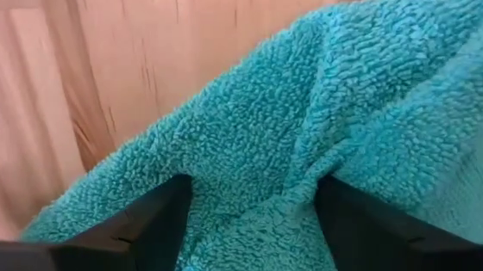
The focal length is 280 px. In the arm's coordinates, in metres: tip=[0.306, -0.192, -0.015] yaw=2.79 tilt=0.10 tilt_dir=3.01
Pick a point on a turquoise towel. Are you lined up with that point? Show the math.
Turquoise towel: at (360, 98)
Going straight down, the gripper lands at: (255, 188)
Error right in the image ≈ 0.030 m
Error up in the image ≈ 0.038 m
Image right, in the arm's axes = (cos(yaw), sin(yaw)) = (cos(2.79), sin(2.79)) = (-0.939, 0.344)
Image up, in the arm's axes = (-sin(yaw), cos(yaw)) = (-0.344, -0.939)
Move = error right * image right + error up * image up = 0.030 * (-0.939, 0.344) + 0.038 * (-0.344, -0.939) = (-0.041, -0.025) m
Goal = tip + move = (0.306, -0.192) + (-0.041, -0.025) = (0.265, -0.217) m
Length of the move = sqrt((-0.041)^2 + (-0.025)^2) = 0.048 m
Lined up (within 0.02 m)? 0.048 >= 0.02, so no
